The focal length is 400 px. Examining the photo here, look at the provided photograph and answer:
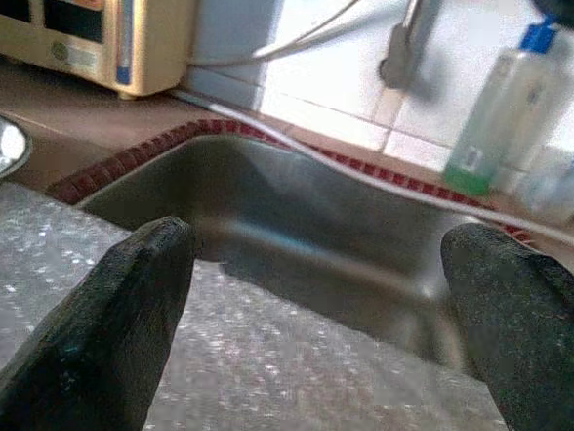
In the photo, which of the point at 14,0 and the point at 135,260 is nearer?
the point at 135,260

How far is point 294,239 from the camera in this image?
535mm

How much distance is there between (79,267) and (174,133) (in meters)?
0.273

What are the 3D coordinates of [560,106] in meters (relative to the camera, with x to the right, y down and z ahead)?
(0.331, -0.132, 0.477)

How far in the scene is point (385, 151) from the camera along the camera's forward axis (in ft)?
1.807

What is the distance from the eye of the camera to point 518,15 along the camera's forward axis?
0.448 metres

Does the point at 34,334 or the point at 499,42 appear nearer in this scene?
the point at 34,334

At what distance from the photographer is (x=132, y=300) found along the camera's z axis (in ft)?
0.218

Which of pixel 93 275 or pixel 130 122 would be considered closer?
pixel 93 275

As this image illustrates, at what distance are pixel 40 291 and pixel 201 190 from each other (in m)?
0.342

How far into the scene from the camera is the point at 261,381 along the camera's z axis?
0.510 ft

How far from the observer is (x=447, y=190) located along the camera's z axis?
49.0 cm

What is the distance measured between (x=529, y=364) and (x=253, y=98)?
1.762 feet

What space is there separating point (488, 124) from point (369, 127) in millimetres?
149

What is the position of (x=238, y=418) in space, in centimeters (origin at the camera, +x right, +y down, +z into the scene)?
(-1.7, 7.3, 14.1)

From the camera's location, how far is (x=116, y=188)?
0.334m

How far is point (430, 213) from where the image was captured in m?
0.472

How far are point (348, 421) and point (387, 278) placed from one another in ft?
1.257

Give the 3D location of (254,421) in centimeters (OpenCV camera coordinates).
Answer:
(-1.2, 7.4, 14.2)

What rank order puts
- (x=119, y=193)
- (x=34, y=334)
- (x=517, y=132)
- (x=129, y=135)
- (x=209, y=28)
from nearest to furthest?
(x=34, y=334) → (x=119, y=193) → (x=129, y=135) → (x=517, y=132) → (x=209, y=28)

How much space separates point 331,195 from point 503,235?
1.350 ft

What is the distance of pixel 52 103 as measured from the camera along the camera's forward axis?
0.404 m

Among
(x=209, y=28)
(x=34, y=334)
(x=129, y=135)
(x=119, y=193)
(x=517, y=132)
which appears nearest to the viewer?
(x=34, y=334)
